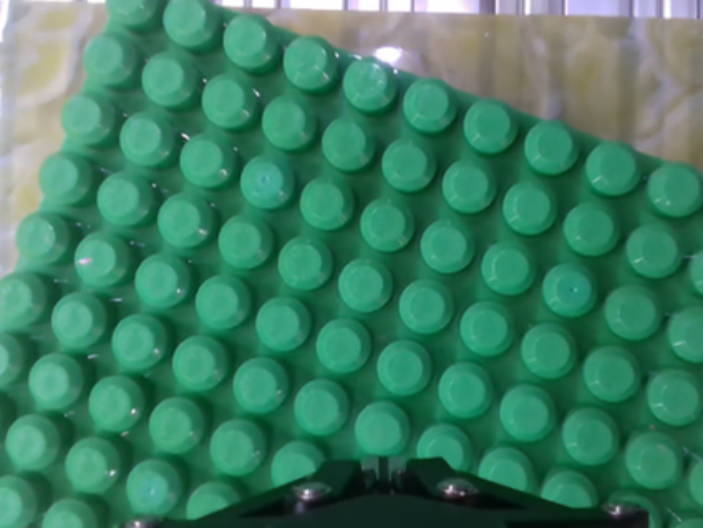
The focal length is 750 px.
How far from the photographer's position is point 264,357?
14.62 inches

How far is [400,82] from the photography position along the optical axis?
378mm

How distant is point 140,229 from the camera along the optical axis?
38.7 centimetres

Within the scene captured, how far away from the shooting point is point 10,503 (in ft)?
1.224

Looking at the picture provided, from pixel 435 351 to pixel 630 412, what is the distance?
3.94 inches

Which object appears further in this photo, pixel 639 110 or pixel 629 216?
pixel 639 110

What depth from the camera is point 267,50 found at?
1.234ft

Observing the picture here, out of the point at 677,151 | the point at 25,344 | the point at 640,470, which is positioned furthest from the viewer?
the point at 677,151

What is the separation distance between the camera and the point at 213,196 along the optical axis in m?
0.384

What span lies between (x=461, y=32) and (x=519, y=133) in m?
0.096

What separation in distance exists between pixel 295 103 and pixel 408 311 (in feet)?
0.384

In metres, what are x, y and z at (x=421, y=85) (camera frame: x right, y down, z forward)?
(0.035, -0.088, 0.369)

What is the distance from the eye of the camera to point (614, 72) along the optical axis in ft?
1.395

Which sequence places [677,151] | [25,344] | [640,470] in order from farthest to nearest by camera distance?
[677,151], [25,344], [640,470]

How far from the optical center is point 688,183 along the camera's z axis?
0.355 meters

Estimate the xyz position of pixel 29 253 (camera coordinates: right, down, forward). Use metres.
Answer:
(-0.159, -0.005, 0.382)

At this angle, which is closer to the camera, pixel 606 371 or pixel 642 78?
pixel 606 371

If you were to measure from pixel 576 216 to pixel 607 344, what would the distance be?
6.5 cm

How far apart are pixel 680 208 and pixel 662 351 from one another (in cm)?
7.0

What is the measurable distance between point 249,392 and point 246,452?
28mm

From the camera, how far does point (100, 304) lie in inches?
14.98

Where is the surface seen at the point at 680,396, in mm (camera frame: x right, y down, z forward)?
(158, 63, 351)
